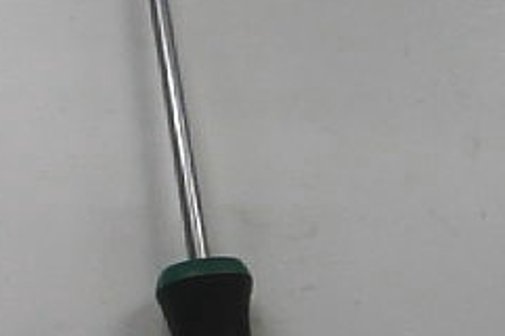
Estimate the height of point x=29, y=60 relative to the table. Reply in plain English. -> Its height is 0.0 centimetres.
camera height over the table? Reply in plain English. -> It's 28.8 centimetres up.
